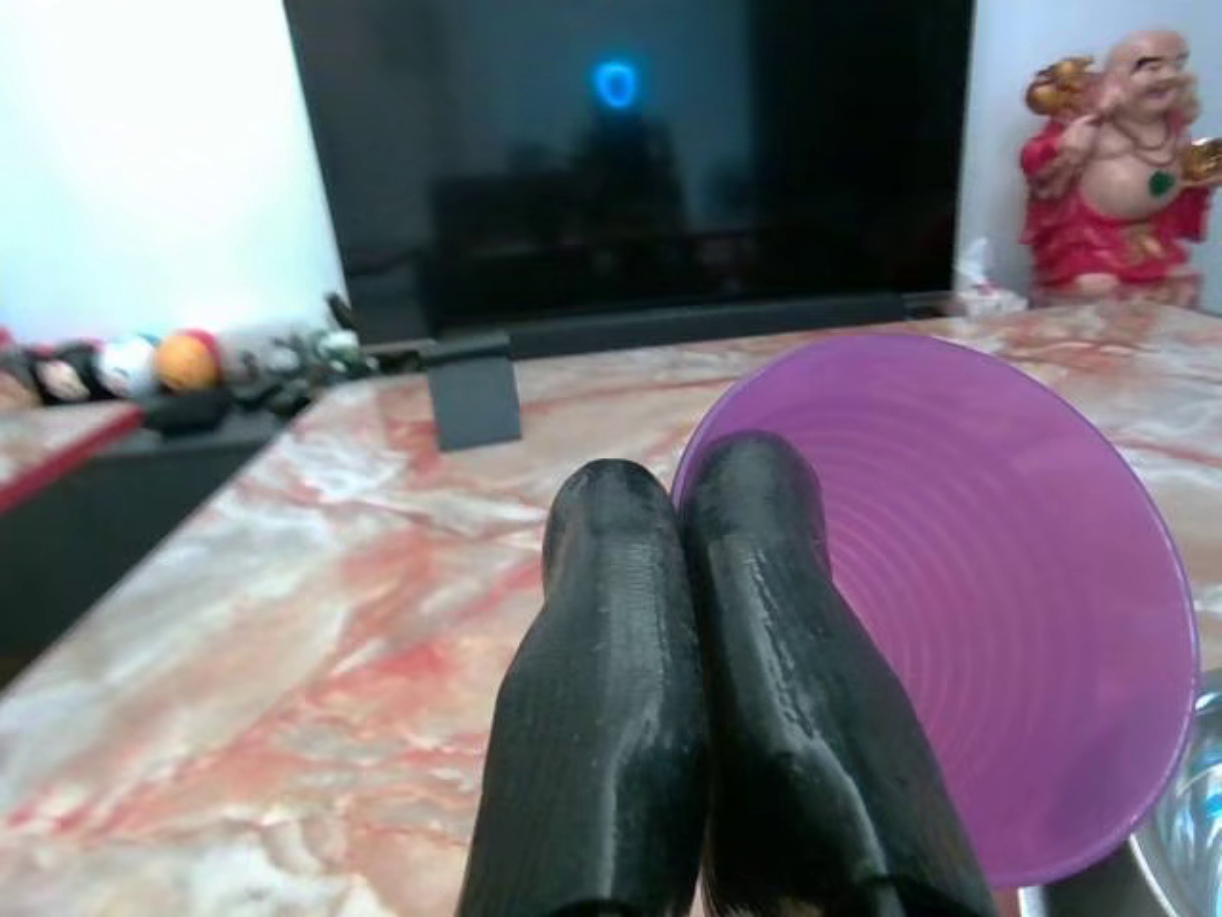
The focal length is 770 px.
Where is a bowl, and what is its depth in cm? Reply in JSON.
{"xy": [1007, 562], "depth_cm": 13.4}
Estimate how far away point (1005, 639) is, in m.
0.131
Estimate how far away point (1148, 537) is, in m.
0.119
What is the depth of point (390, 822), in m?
0.274
